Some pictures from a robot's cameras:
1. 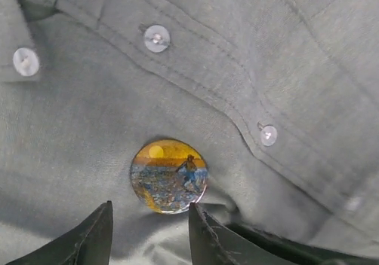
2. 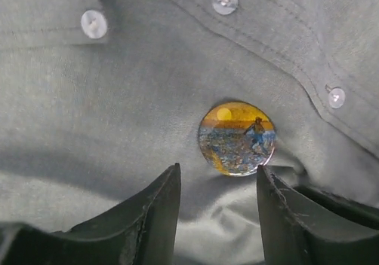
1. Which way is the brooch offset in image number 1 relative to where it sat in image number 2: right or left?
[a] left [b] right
a
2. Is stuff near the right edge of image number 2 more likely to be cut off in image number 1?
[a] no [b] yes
a
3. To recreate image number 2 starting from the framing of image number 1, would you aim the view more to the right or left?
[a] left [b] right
a
